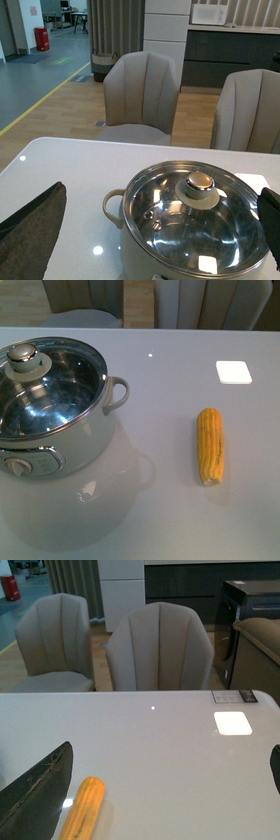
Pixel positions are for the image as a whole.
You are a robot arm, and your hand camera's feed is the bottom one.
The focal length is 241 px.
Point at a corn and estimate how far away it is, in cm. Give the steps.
Location: (82, 810)
Edge pixels: (71, 806), (98, 816)
Span in pixels = √((98 − 71)² + (816 − 806)²) = 29 px
Physical span ≈ 4.8 cm
Depth = focal length × physical span / span in pixels = 241 × 4.8 / 29 = 39.9 cm
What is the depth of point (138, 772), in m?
0.528
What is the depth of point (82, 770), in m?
0.527
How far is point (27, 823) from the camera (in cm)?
6.9
